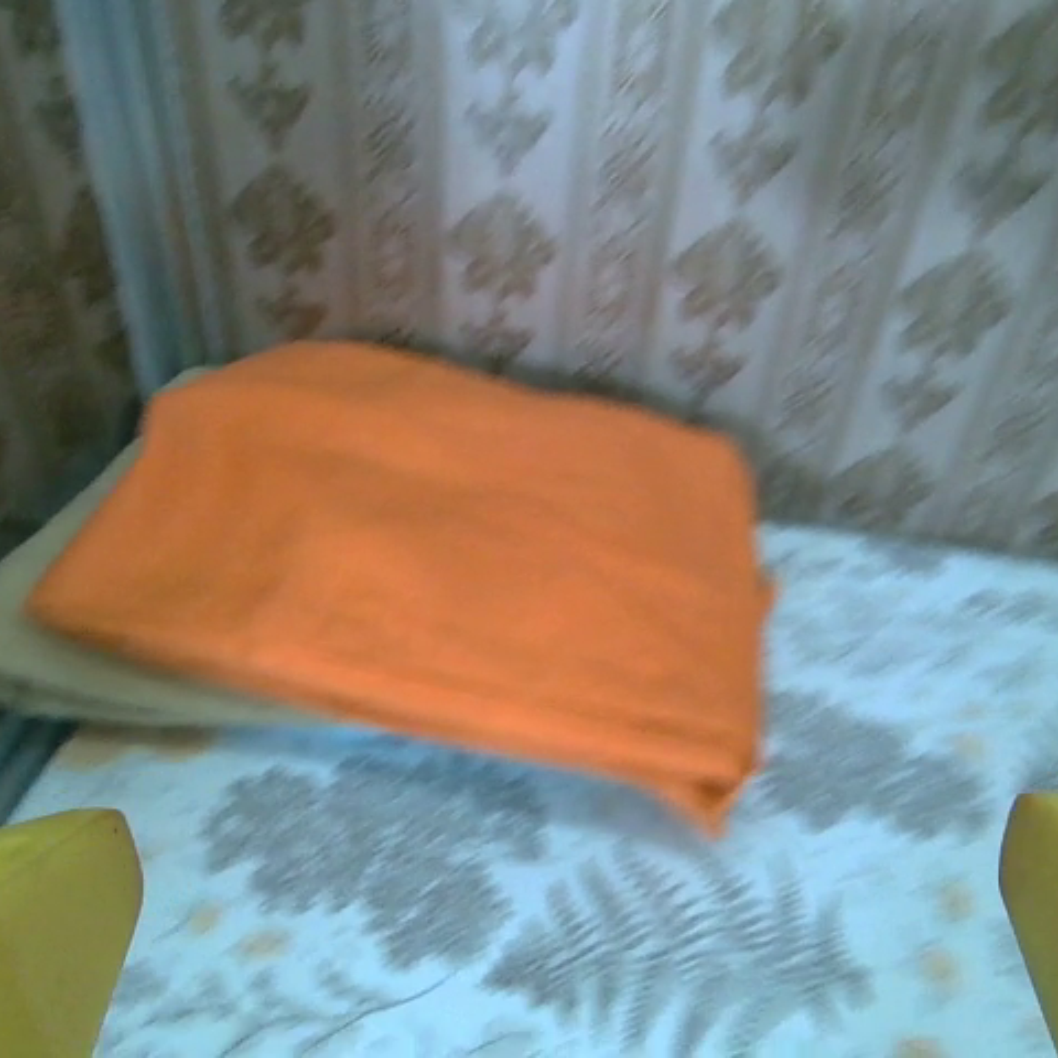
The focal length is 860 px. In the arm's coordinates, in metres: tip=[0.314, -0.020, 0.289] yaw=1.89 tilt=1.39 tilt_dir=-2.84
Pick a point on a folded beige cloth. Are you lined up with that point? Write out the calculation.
Folded beige cloth: at (23, 649)
Going straight down, the gripper lands: below the picture
Gap right in the picture ≈ -0.221 m
Gap up in the picture ≈ 0.223 m
Picture right, in the arm's axes = (cos(yaw), sin(yaw)) = (cos(1.89), sin(1.89)) = (-0.314, 0.949)
Picture up, in the arm's axes = (-sin(yaw), cos(yaw)) = (-0.949, -0.314)
Move = gap right × picture right + gap up × picture up = -0.221 × (-0.314, 0.949) + 0.223 × (-0.949, -0.314) = (-0.142, -0.280) m
New position = tip + move = (0.314, -0.020) + (-0.142, -0.280) = (0.172, -0.300) m
Distance to move = √((-0.142)² + (-0.280)²) = 0.314 m
Lined up (within 0.02 m)? 0.314 ≥ 0.02, so no
